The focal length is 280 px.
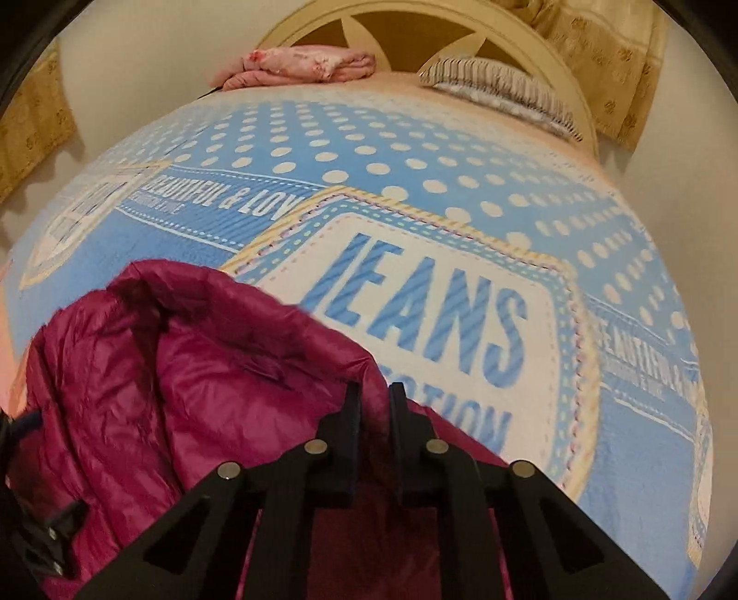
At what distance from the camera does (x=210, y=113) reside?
50.5 cm

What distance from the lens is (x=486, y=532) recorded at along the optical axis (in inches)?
1.66

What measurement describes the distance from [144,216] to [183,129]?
0.399 meters

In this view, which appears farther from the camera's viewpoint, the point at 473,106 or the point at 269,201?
the point at 473,106

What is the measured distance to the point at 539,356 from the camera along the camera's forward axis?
7.57 inches

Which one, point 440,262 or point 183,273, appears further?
point 440,262

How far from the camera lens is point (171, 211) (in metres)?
0.260

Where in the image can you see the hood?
[184, 369]

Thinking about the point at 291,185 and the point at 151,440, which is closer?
the point at 151,440

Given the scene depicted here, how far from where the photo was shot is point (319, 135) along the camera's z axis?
386 millimetres

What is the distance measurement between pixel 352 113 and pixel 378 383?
570 millimetres

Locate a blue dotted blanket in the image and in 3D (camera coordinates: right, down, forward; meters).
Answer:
[415, 184], at (0.052, -0.158, 0.310)

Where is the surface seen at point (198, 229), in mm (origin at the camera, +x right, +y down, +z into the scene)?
(-178, -91, 243)

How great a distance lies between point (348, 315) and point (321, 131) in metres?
0.369

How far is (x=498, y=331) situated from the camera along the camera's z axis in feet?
0.667

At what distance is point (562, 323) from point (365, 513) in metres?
0.220

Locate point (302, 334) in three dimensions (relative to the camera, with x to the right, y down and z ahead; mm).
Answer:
(-30, 8, 122)

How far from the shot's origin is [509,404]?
172mm

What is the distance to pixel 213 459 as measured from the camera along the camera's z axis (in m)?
0.122
